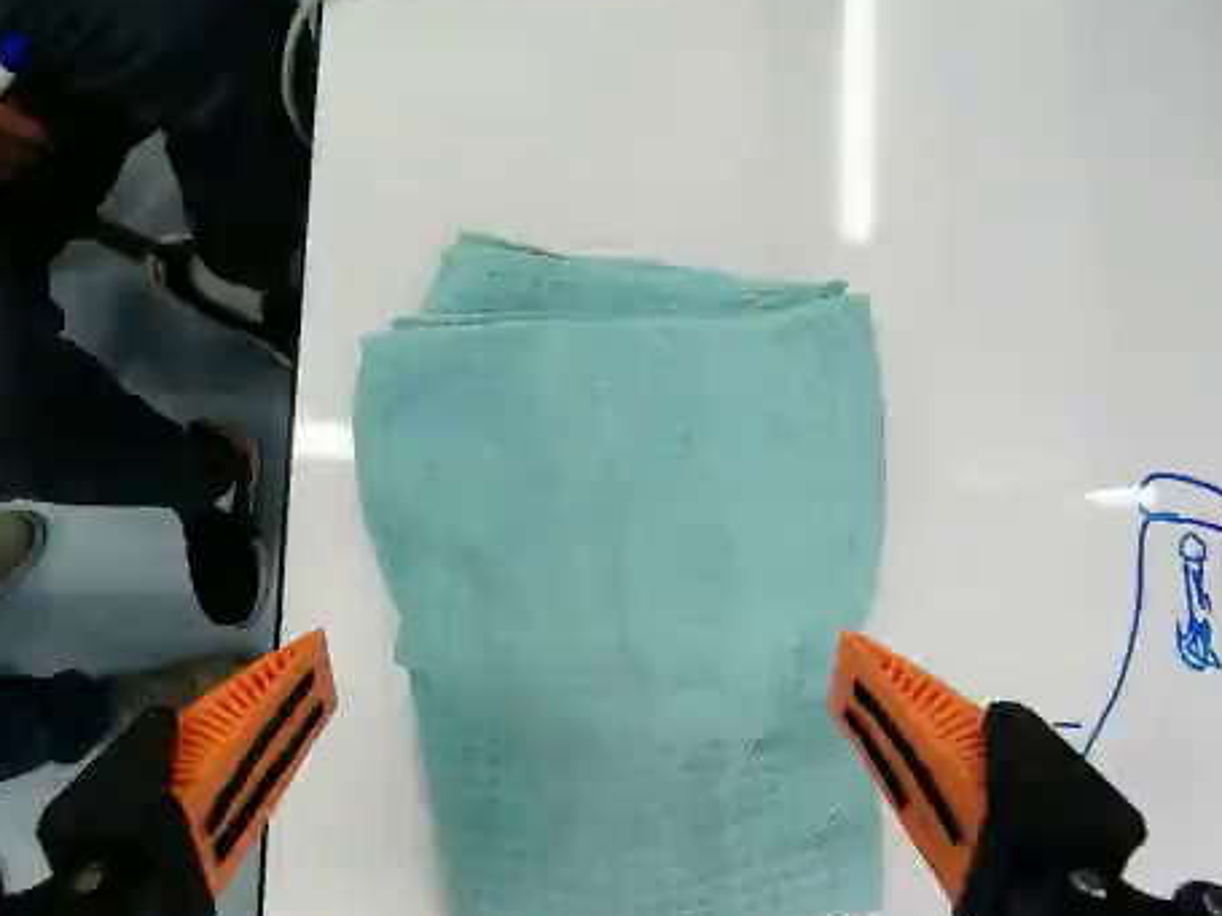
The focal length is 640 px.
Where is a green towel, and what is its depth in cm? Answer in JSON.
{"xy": [621, 455], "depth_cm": 22.7}
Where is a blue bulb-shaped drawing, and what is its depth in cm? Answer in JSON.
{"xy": [1188, 734], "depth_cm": 24.5}
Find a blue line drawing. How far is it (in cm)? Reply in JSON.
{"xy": [1207, 533], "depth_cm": 25.5}
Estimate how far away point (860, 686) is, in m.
0.167
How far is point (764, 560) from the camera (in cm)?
23.0
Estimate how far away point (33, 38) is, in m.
0.437
